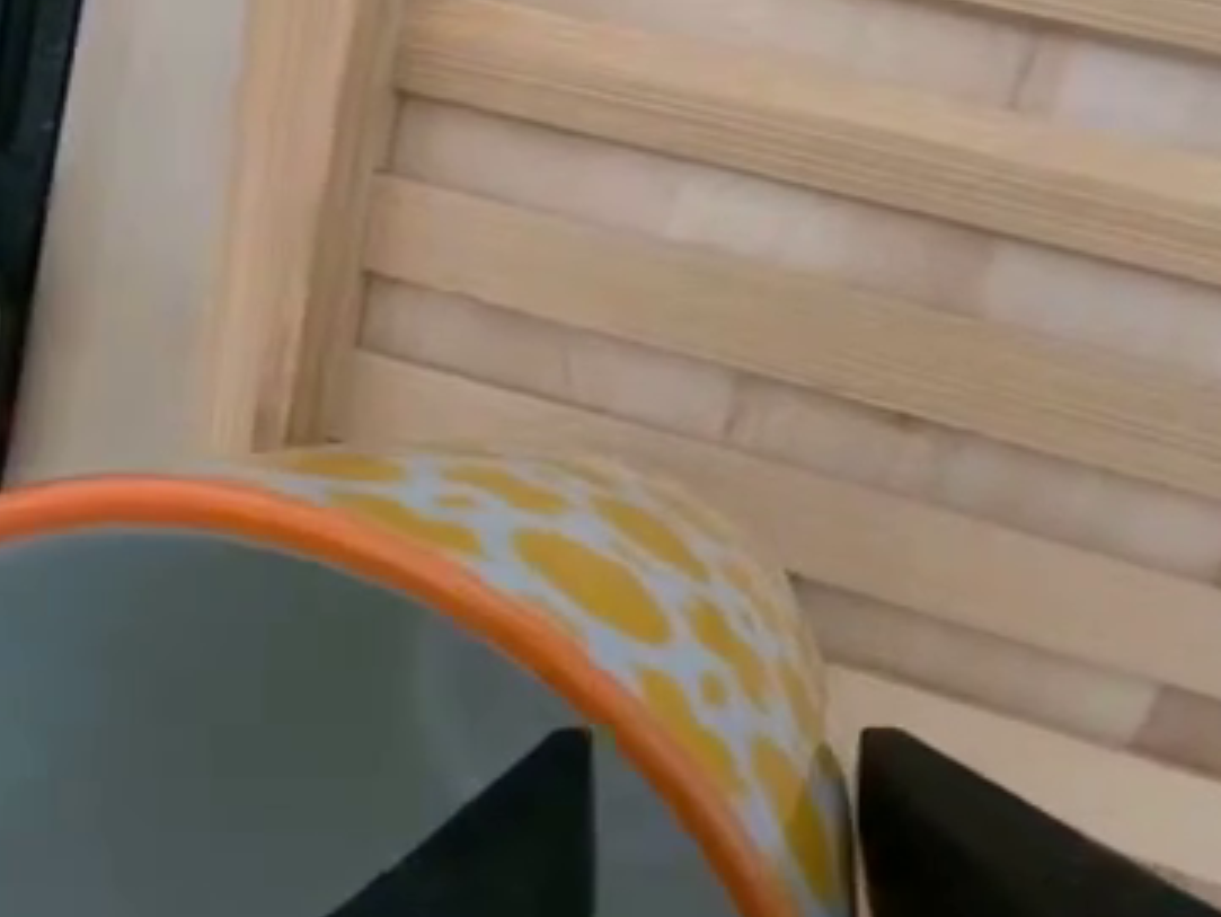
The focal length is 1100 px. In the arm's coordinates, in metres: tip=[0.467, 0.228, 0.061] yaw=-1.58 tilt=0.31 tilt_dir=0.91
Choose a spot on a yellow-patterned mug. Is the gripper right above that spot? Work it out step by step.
Yellow-patterned mug: at (136, 708)
Going straight down, the gripper lands at: (799, 641)
Error right in the image ≈ -0.065 m
Error up in the image ≈ 0.002 m
Image right, in the arm's axes = (cos(yaw), sin(yaw)) = (cos(-1.58), sin(-1.58)) = (-0.009, -1.000)
Image up, in the arm's axes = (-sin(yaw), cos(yaw)) = (1.000, -0.009)
Move = error right × image right + error up × image up = -0.065 × (-0.009, -1.000) + 0.002 × (1.000, -0.009) = (0.003, 0.065) m
Goal = tip + move = (0.467, 0.228) + (0.003, 0.065) = (0.470, 0.293) m
Length of the move = √(0.003² + 0.065²) = 0.065 m
Lined up (within 0.02 m)? 0.065 ≥ 0.02, so no
